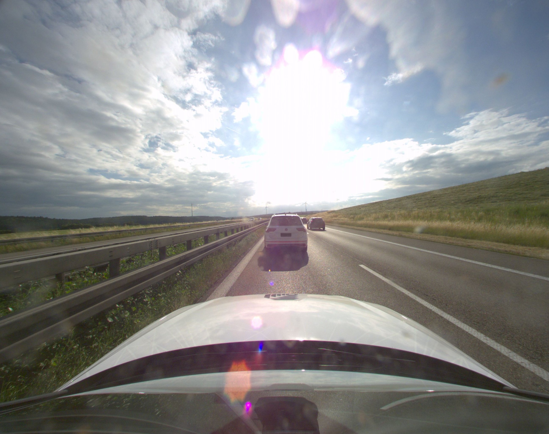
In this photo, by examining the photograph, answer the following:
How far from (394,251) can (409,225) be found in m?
15.2

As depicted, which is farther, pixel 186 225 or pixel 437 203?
pixel 437 203

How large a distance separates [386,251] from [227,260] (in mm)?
6464

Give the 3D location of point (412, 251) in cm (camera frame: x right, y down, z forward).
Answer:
(561, 148, 860)

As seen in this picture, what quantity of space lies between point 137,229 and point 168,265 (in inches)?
926

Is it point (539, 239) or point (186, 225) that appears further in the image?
point (186, 225)

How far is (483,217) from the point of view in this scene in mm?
23541

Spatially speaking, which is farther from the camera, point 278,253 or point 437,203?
point 437,203

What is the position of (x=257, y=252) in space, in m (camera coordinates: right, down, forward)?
(-0.87, 1.56, 8.71)

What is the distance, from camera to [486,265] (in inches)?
242

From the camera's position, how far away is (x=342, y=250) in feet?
29.5

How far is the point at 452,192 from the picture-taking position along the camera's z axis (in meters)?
70.8

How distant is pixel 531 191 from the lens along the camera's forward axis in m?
36.1

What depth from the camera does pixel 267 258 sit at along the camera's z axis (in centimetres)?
757

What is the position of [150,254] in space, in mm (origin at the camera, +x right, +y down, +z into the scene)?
(-2638, 793, 4233)

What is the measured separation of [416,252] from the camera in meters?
8.44

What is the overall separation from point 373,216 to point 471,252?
140 ft

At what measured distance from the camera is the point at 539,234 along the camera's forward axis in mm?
10483

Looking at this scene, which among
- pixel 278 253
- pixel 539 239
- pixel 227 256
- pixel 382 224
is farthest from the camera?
pixel 382 224

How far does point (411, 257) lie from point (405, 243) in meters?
4.91

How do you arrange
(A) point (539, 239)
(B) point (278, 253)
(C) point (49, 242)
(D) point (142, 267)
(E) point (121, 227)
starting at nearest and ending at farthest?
(D) point (142, 267)
(B) point (278, 253)
(A) point (539, 239)
(C) point (49, 242)
(E) point (121, 227)

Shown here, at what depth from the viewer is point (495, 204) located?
32687 millimetres

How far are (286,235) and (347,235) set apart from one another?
9492 millimetres
